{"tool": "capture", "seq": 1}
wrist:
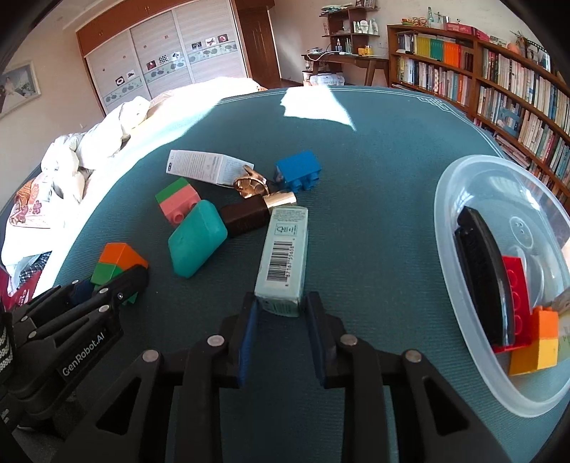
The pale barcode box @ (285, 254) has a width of 25 millimetres.
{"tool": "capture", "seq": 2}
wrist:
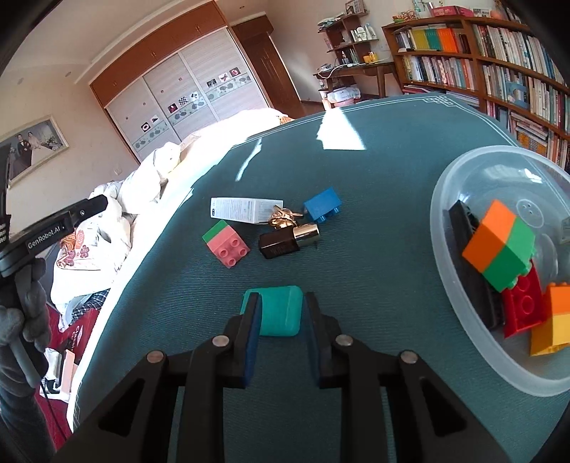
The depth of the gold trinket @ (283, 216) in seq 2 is 211 millimetres.
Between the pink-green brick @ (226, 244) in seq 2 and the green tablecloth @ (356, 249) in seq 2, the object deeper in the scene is the pink-green brick.
